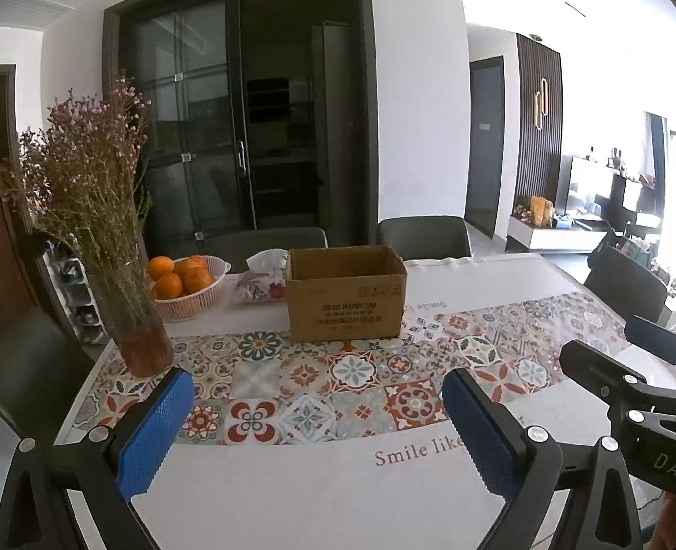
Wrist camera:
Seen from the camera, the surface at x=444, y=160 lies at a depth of 166 cm.
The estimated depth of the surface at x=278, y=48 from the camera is 146 cm.
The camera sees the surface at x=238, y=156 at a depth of 158 cm.
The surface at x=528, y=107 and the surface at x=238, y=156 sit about 273 cm from each other.
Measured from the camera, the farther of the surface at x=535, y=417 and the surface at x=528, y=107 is the surface at x=528, y=107.
